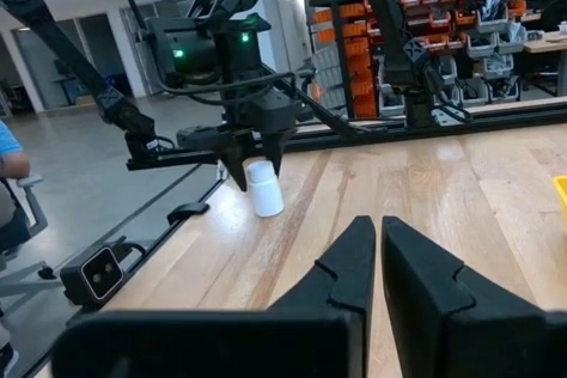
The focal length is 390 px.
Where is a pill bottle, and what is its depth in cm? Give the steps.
Pixel: (264, 182)
Opposite edges: (257, 161), (271, 216)
Size in the image = √((271 - 257)² + (216 - 161)²) = 57 px
True size ≈ 7.9 cm
Depth = focal length × true size / size in the image = 390 × 7.9 / 57 = 54.1 cm
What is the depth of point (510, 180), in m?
0.523
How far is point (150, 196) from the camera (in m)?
2.804
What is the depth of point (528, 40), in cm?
232.1
